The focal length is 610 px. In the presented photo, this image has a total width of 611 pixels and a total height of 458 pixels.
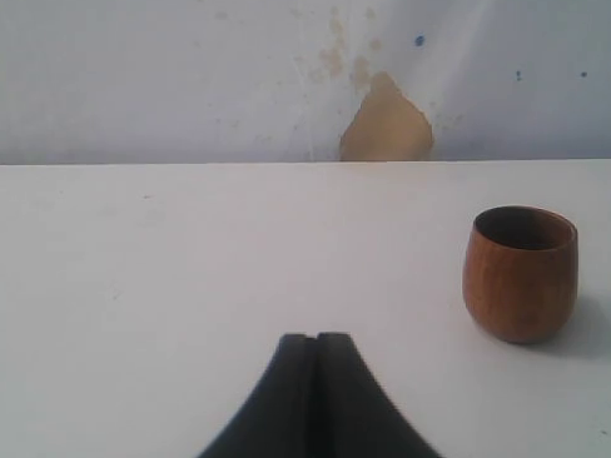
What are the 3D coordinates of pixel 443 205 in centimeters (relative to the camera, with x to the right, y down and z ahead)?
(13.3, -2.2, 59.3)

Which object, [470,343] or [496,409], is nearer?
[496,409]

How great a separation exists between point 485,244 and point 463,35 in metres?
0.31

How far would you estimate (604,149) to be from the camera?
69.9cm

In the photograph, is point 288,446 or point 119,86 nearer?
point 288,446

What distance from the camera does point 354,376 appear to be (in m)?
0.10

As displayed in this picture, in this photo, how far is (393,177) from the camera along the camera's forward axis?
0.66 metres

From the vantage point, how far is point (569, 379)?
393mm

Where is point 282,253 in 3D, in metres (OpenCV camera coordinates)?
(-0.020, 0.021, 0.533)

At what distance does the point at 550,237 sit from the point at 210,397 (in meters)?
0.25

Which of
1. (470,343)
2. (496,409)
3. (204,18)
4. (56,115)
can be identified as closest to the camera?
(496,409)

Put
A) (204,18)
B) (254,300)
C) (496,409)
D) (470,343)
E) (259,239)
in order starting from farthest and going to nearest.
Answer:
(204,18) → (259,239) → (254,300) → (470,343) → (496,409)

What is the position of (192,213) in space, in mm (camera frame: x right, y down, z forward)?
(-112, -16, 608)

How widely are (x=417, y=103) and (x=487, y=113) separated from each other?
0.258 ft

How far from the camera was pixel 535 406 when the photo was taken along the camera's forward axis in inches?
14.80

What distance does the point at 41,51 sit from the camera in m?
0.67

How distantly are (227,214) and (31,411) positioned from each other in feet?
0.86

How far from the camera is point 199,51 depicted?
65.8cm

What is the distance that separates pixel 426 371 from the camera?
1.319 ft

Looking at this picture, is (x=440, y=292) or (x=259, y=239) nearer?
(x=440, y=292)

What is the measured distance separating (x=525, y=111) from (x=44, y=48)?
531 millimetres

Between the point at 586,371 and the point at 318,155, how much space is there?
404mm

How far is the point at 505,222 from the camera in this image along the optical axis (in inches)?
16.80
